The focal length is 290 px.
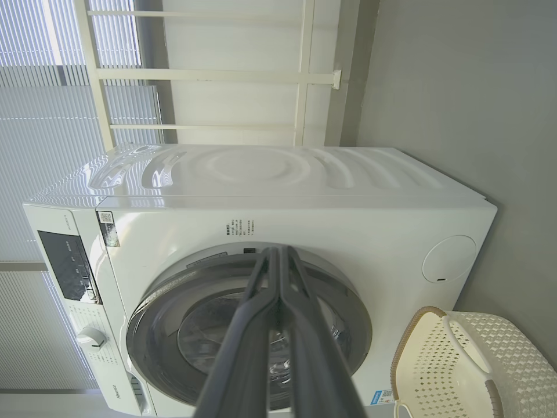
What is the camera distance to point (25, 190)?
114.6 cm

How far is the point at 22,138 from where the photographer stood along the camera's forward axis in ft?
3.466

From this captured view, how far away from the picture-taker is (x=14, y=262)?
1286 mm

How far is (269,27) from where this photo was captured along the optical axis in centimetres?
98.7

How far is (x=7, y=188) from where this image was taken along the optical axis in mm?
1128

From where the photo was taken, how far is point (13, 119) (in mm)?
1027

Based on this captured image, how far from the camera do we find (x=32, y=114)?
3.385 feet
